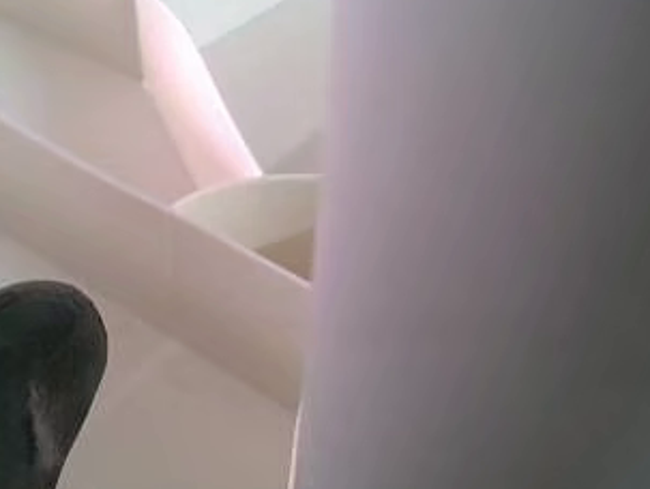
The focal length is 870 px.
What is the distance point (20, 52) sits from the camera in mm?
270

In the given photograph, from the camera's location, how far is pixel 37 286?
94 mm

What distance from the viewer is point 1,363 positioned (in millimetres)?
76

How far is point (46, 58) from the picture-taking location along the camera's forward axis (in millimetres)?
268

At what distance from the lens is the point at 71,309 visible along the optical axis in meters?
0.090

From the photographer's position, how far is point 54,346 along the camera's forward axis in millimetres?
84

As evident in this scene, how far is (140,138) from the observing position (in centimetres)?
23.6

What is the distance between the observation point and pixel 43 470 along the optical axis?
0.242 ft
